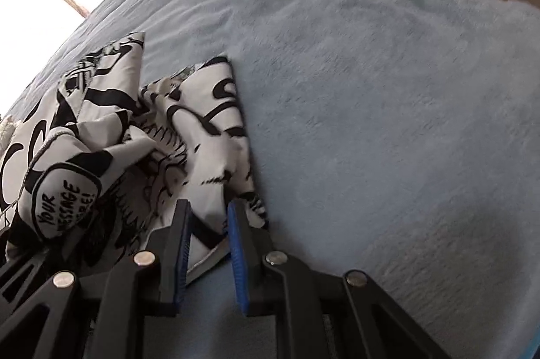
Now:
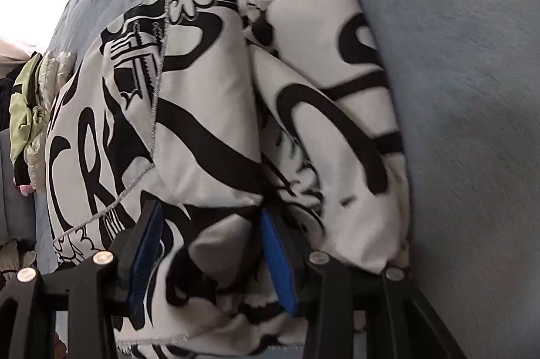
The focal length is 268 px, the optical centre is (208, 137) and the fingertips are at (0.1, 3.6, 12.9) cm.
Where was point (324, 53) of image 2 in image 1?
[205, 98]
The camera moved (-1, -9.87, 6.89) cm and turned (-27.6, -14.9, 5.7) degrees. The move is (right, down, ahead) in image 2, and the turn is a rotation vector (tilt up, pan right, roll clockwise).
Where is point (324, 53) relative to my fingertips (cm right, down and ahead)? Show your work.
Match in image 1: (205, 98)
Lens distortion: large, but it has little effect on this depth
Corrected for the turn = (205, 98) rotated by (27.6, 14.9, -5.7) degrees = (272, -65)
Shift in y = -65 - 53 = -118 px
Pixels from centre = -65 - 137 = -202 px
Depth = (focal length * move down - pixels from centre * move ahead) / shift = (268 * (-9.87) - (-202) * 6.89) / (-118) = (-2645.16 - (-1391.78)) / (-118) = -1253.38 / (-118) = 10.6 cm
Right of the camera: about 5.1 cm
Down from the camera: about -3.7 cm
Offset = (right, down, depth) - fingertips = (5.1, -3.7, 10.6) - (0.1, 3.6, 12.9) = (5.0, -7.3, -2.3) cm
Would the fingertips close on that exact spot? no
